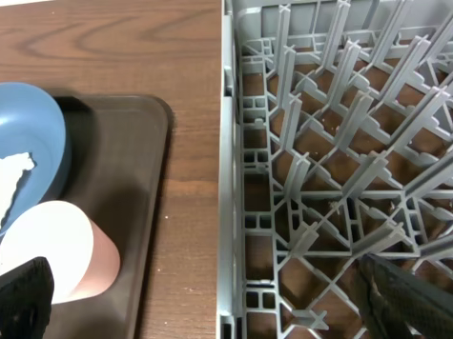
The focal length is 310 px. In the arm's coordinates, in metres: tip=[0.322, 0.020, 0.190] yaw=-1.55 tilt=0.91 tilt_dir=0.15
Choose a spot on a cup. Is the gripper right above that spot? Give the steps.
Cup: pixel (53, 232)
Spot straight below the gripper: (225, 304)
Gap right in the picture ~ -0.128 m
Gap up in the picture ~ 0.050 m
Picture right, in the arm's axes = (cos(yaw), sin(yaw)) = (cos(-1.55), sin(-1.55)) = (0.021, -1.000)
Picture up, in the arm's axes = (-sin(yaw), cos(yaw)) = (1.000, 0.021)
Move = gap right * picture right + gap up * picture up = -0.128 * (0.021, -1.000) + 0.050 * (1.000, 0.021) = (0.047, 0.129) m
Goal = tip + move = (0.322, 0.020) + (0.047, 0.129) = (0.369, 0.149) m
Distance to move = sqrt(0.047**2 + 0.129**2) = 0.137 m
Lined up (within 0.02 m)? 0.137 >= 0.02, so no
